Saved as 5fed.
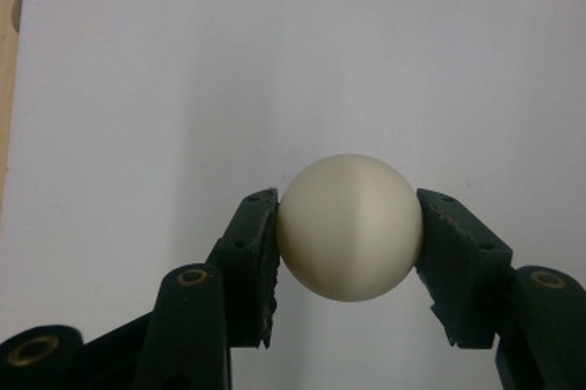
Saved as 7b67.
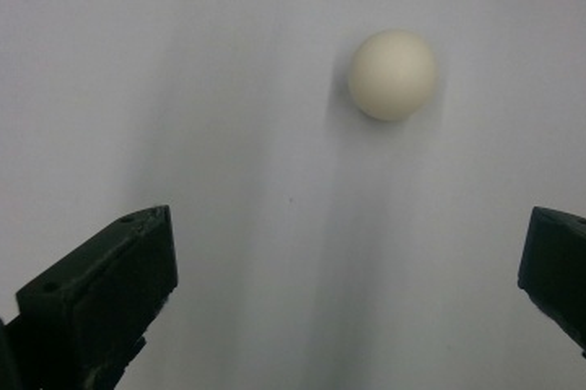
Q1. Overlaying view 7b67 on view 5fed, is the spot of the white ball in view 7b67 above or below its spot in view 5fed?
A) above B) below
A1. A)

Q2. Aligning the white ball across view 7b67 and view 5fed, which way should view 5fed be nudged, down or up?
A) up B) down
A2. A)

